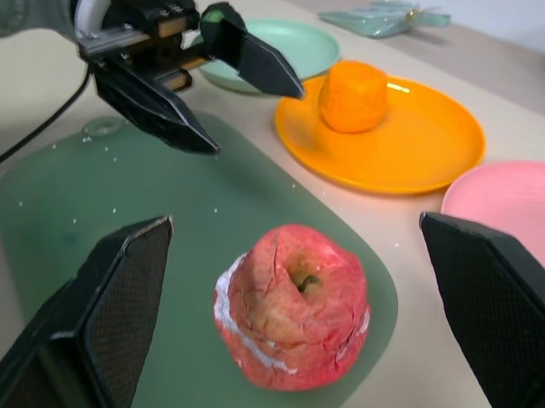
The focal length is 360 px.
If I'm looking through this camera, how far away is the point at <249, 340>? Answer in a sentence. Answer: The range from the camera to the point at <249, 340> is 6.2 inches.
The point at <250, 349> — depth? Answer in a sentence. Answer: Seen from the camera, the point at <250, 349> lies at a depth of 6.3 inches.
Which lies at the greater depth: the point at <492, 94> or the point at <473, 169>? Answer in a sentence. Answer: Between the point at <492, 94> and the point at <473, 169>, the more distant from the lens is the point at <492, 94>.
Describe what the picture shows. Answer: Black gripper fingers surround a wrinkled red apple-like object on a green mat, with another black gripper and several colourful plates, one holding an orange lump, on the pale table behind.
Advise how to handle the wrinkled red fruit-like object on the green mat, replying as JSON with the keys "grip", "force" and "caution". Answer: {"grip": "close the fingers on opposite sides, around the middle", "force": "gentle", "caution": "the surface is wrinkled and cracked, so avoid squeezing or scraping it"}
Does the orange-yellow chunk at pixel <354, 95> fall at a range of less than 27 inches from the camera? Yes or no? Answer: Yes.
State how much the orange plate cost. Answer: I can't tell the plate's price from a photo.
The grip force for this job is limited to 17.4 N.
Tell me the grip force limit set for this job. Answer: The grip force limit is 17.4 N.
